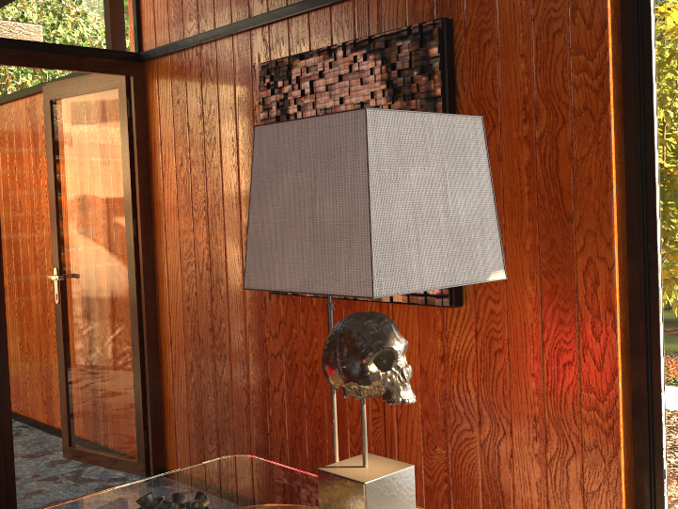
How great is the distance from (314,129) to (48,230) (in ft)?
12.5

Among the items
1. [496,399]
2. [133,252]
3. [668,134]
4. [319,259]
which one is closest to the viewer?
[319,259]

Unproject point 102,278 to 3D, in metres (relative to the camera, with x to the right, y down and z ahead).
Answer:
(-1.14, 0.11, 4.09)

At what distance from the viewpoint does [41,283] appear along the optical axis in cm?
487

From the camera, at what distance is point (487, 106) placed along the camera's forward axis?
243 centimetres

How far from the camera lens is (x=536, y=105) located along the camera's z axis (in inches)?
90.5

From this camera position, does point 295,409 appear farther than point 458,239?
Yes

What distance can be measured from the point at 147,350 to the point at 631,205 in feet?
8.05

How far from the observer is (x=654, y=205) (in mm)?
2138

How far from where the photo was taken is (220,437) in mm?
3599

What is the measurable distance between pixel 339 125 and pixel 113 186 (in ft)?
9.70

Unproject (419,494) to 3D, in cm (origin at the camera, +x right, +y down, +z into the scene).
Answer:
(27, 79, 274)

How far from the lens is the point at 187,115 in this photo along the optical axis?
3.62 metres

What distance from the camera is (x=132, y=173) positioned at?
154 inches

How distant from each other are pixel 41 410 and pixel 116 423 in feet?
3.63

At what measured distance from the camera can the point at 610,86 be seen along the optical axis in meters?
2.13

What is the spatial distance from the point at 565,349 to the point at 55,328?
2.93 metres

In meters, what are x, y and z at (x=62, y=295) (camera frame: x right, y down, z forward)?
(-1.40, 0.21, 4.31)

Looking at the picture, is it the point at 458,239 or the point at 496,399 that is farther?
the point at 496,399

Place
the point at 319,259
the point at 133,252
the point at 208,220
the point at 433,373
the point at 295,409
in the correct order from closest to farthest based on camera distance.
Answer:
the point at 319,259 → the point at 433,373 → the point at 295,409 → the point at 208,220 → the point at 133,252

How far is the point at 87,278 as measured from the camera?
164 inches

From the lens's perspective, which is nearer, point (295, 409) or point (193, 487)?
point (193, 487)

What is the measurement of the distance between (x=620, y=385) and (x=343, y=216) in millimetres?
1256
